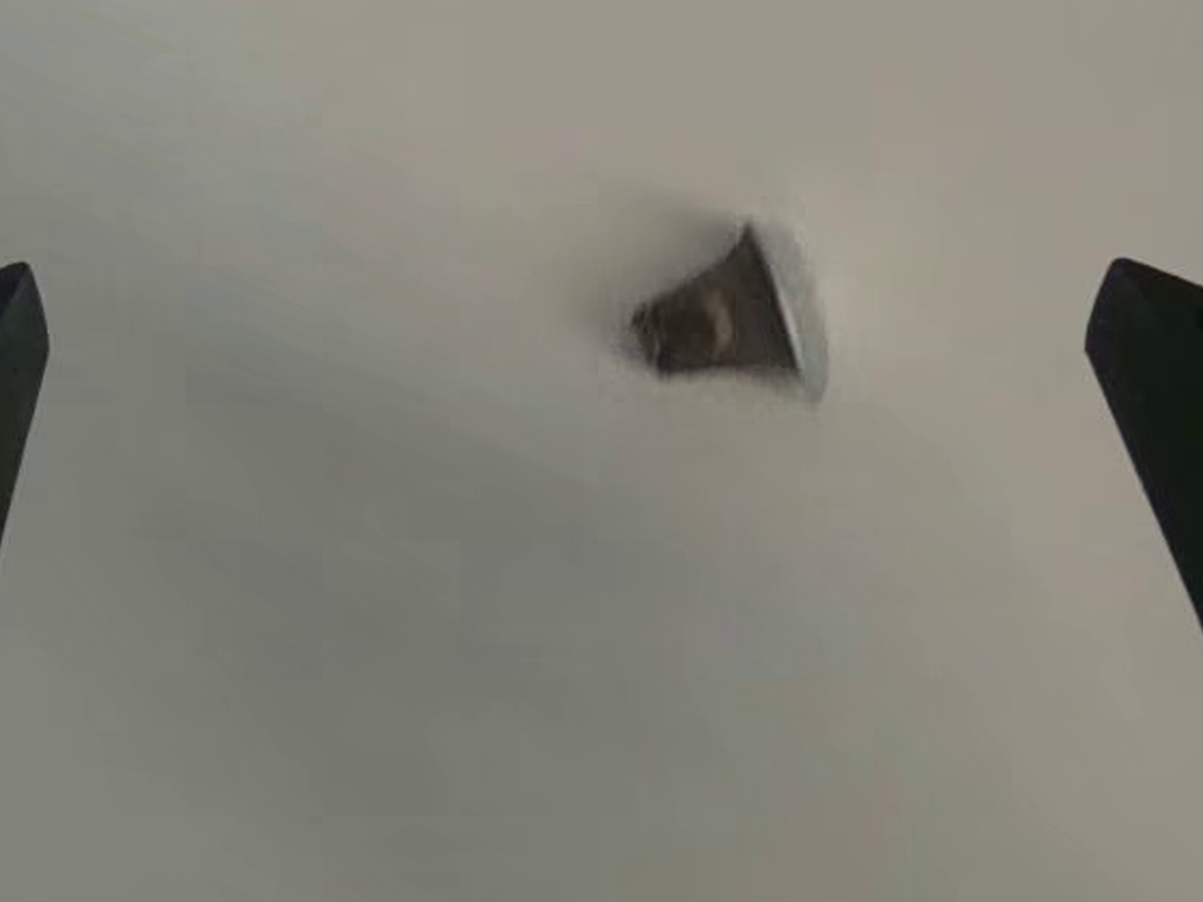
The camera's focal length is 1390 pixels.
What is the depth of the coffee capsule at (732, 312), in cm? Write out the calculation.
True size ≈ 2.6 cm
Opposite edges: (722, 378), (748, 223)
Size in the image = sqrt((748 - 722)^2 + (378 - 223)^2) = 157 px
Depth = focal length * true size / size in the image = 1390 * 2.6 / 157 = 23.0 cm
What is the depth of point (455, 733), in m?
0.258
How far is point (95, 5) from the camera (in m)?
0.259
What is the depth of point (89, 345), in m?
0.259
